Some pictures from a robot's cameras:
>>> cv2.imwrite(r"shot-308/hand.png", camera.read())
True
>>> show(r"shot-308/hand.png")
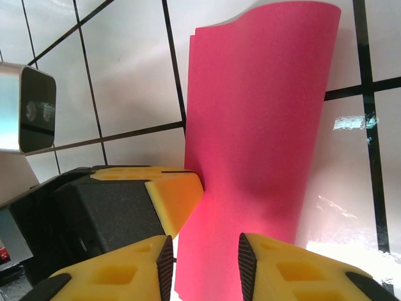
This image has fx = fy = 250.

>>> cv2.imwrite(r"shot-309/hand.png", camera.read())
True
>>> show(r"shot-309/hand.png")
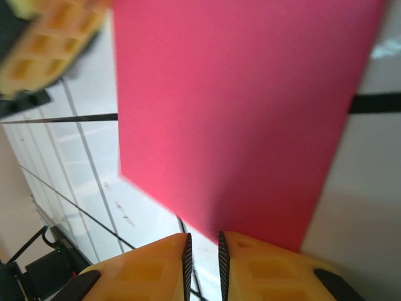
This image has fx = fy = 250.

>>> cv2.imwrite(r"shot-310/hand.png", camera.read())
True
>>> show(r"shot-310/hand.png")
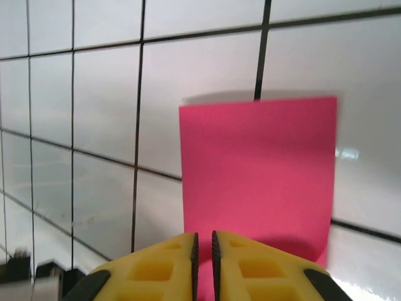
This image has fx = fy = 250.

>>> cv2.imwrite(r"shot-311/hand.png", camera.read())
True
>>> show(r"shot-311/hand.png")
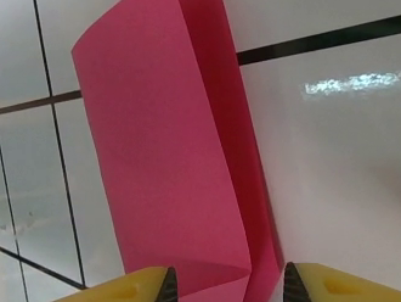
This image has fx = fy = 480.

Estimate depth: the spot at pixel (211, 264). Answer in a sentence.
It's about 6.3 in away.
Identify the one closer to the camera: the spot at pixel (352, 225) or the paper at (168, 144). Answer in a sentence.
It's the spot at pixel (352, 225).
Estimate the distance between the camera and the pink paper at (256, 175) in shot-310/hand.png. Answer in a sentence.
The camera is 5.8 in from the pink paper at (256, 175) in shot-310/hand.png.
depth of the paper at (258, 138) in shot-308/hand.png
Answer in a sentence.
That's 4.8 in.
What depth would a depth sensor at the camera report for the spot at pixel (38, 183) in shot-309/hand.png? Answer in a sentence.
I'd estimate 18.0 in.
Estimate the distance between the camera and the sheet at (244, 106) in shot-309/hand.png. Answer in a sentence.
The sheet at (244, 106) in shot-309/hand.png sits about 2.8 in away.
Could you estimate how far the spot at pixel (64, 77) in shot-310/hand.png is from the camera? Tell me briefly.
Somewhere near 10.2 in.
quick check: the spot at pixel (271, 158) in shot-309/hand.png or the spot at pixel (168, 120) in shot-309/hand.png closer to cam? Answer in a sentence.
Pretty sure it's the spot at pixel (271, 158) in shot-309/hand.png.
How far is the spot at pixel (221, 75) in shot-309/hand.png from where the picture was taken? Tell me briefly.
Roughly 2.9 in from the viewpoint.
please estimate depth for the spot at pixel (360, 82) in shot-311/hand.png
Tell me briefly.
Approximately 4.4 in.
